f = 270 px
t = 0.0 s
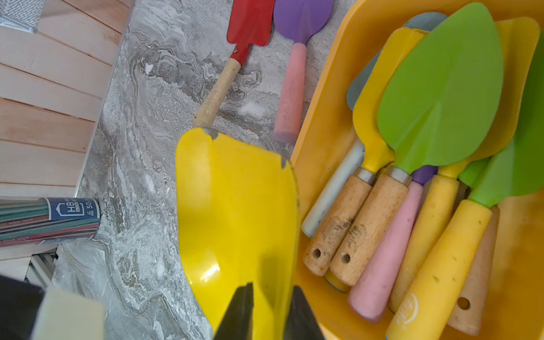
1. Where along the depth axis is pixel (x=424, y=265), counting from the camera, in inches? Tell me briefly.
The depth is 7 inches.
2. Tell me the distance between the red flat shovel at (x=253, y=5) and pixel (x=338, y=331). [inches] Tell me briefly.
That's roughly 13 inches.
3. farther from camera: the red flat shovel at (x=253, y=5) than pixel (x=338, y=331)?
yes
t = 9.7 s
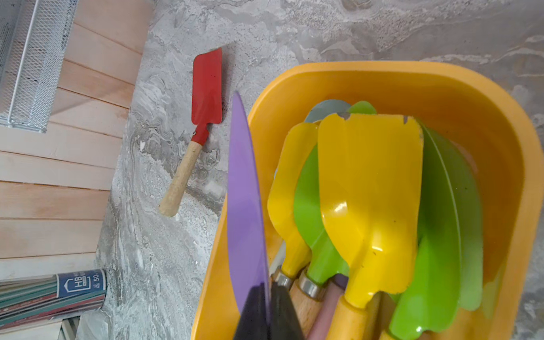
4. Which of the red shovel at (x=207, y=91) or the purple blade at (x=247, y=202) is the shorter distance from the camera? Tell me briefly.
The purple blade is the nearer one.
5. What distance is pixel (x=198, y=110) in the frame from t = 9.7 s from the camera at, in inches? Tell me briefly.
It's 14 inches away.
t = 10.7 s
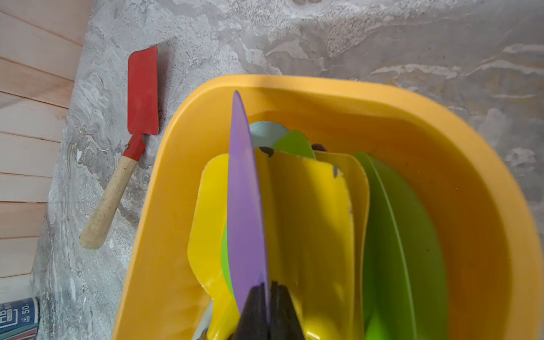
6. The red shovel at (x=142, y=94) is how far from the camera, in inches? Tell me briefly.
Close to 11 inches.
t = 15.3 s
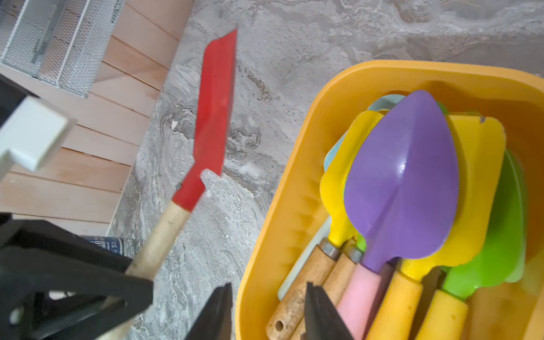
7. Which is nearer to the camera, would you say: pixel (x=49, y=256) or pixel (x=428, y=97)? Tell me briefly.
Going with pixel (x=49, y=256).
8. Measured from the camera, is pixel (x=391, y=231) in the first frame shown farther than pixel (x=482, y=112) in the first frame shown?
yes
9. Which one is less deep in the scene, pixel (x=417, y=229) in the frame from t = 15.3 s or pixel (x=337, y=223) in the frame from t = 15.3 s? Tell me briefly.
Pixel (x=417, y=229) in the frame from t = 15.3 s is nearer.
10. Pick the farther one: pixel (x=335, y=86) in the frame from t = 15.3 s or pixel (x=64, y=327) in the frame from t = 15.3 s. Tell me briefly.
It's pixel (x=335, y=86) in the frame from t = 15.3 s.
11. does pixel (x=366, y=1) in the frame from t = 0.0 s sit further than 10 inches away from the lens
no
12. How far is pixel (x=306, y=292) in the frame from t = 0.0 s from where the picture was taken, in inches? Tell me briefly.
Pixel (x=306, y=292) in the frame from t = 0.0 s sits about 8 inches away.
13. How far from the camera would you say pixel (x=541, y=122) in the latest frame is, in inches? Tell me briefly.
It's 6 inches away.
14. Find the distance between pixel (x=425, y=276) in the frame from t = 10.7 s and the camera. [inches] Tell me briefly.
Around 4 inches.
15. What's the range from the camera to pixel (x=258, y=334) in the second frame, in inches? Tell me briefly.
I'd say 3 inches.
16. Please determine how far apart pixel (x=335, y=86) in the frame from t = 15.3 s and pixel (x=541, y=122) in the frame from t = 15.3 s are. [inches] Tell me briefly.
approx 5 inches
